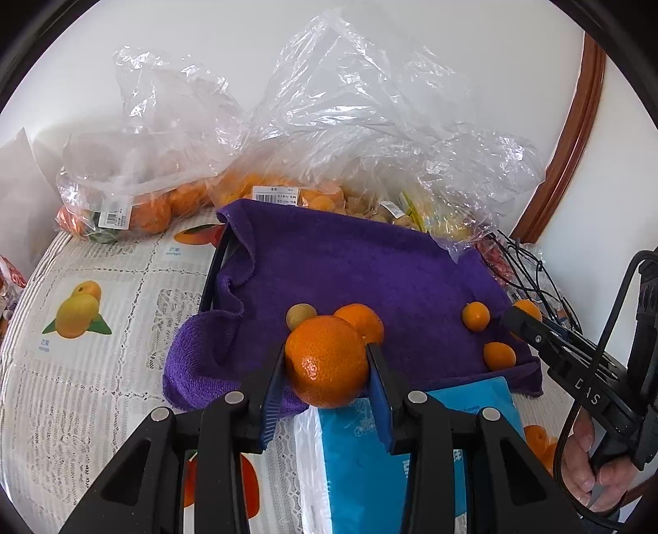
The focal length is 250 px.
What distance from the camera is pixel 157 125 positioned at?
0.450 ft

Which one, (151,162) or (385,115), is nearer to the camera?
(385,115)

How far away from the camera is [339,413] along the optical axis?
11.1cm

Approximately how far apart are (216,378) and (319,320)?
0.258 feet

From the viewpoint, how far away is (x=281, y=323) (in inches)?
8.00

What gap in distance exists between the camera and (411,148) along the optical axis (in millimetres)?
232

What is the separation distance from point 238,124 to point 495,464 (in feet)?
0.758

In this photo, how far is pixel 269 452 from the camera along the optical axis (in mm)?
134

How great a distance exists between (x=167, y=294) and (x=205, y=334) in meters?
0.079

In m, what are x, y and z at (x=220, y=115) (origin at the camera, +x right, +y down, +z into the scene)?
(-0.079, -0.128, 0.148)

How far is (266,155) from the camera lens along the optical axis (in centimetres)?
22.6

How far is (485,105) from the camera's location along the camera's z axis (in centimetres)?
30.8

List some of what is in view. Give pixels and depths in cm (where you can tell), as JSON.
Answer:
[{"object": "blue tissue pack", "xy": [362, 460], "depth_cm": 9.5}, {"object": "small yellowish fruit", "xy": [301, 315]}, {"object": "purple towel", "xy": [354, 267], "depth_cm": 27.8}, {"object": "deep-orange mandarin", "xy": [326, 362], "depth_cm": 9.6}]

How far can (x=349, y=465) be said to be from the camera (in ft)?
0.303

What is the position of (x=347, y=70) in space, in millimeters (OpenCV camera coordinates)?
(14, -131, 113)

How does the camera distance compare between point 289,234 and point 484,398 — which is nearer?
point 484,398

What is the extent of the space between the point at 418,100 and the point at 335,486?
213 millimetres

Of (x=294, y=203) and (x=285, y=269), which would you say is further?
(x=294, y=203)
